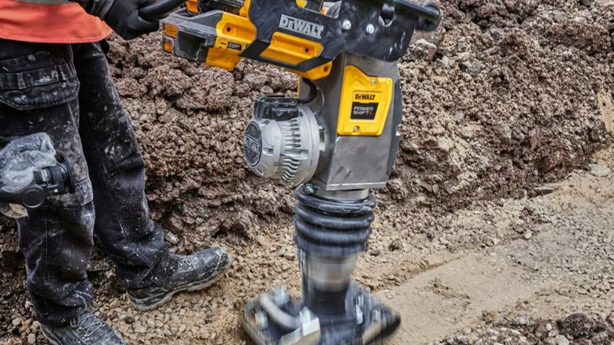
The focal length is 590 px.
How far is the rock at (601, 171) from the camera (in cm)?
383.8
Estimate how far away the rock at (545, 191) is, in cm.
356.4
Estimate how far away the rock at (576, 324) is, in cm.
226.6
